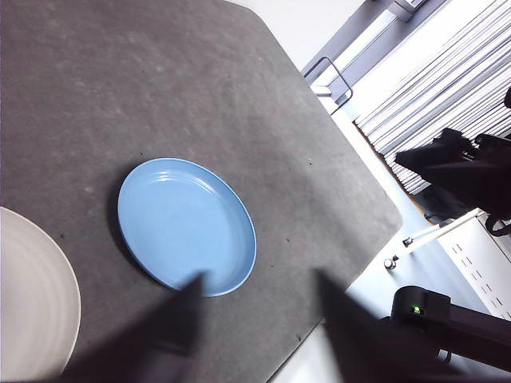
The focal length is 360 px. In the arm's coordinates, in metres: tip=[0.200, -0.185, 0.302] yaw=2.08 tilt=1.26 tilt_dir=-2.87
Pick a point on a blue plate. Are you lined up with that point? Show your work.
Blue plate: at (185, 223)
Going straight down, the gripper lands: below the image
Gap right in the image ≈ 0.063 m
Gap up in the image ≈ 0.256 m
Image right, in the arm's axes = (cos(yaw), sin(yaw)) = (cos(2.08), sin(2.08)) = (-0.487, 0.873)
Image up, in the arm's axes = (-sin(yaw), cos(yaw)) = (-0.873, -0.487)
Move = gap right × image right + gap up × image up = 0.063 × (-0.487, 0.873) + 0.256 × (-0.873, -0.487) = (-0.254, -0.070) m
New position = tip + move = (0.200, -0.185) + (-0.254, -0.070) = (-0.054, -0.255) m
Distance to move = √((-0.254)² + (-0.070)²) = 0.263 m
Lined up (within 0.02 m)? 0.263 ≥ 0.02, so no
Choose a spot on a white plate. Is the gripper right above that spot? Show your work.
White plate: at (40, 302)
Going straight down, the gripper lands: below the image
Gap right in the image ≈ -0.053 m
Gap up in the image ≈ 0.105 m
Image right, in the arm's axes = (cos(yaw), sin(yaw)) = (cos(2.08), sin(2.08)) = (-0.487, 0.873)
Image up, in the arm's axes = (-sin(yaw), cos(yaw)) = (-0.873, -0.487)
Move = gap right × image right + gap up × image up = -0.053 × (-0.487, 0.873) + 0.105 × (-0.873, -0.487) = (-0.066, -0.097) m
New position = tip + move = (0.200, -0.185) + (-0.066, -0.097) = (0.134, -0.282) m
Distance to move = √((-0.066)² + (-0.097)²) = 0.117 m
Lined up (within 0.02 m)? 0.117 ≥ 0.02, so no
